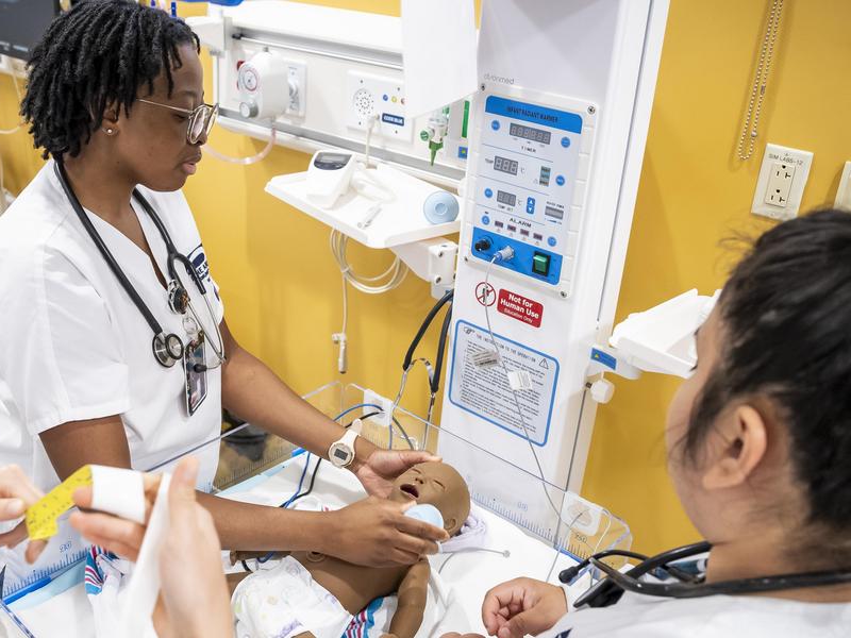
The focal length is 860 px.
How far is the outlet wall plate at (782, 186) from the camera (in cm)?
148.4
